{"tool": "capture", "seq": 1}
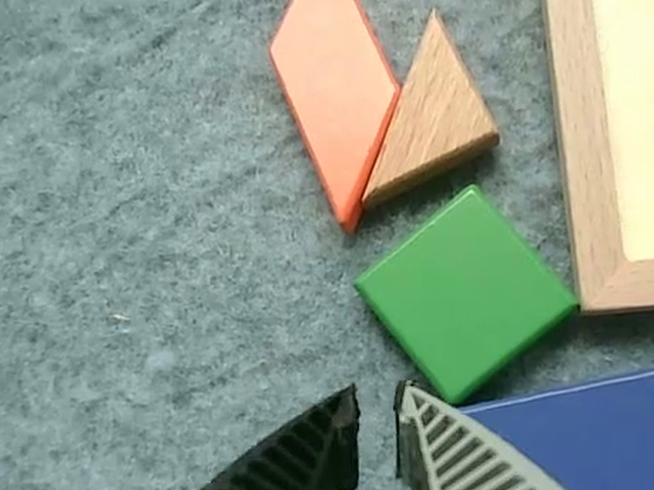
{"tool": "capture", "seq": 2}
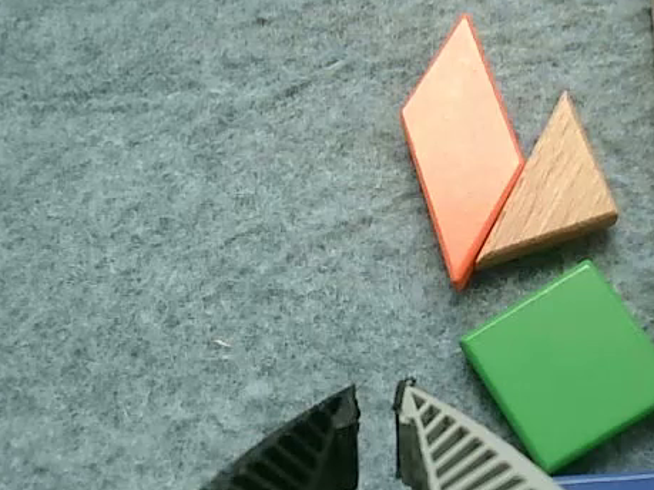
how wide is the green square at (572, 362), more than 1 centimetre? Yes
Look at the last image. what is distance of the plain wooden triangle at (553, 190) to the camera 15.0 centimetres from the camera.
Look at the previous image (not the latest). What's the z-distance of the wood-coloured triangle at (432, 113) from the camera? Depth: 14.6 centimetres.
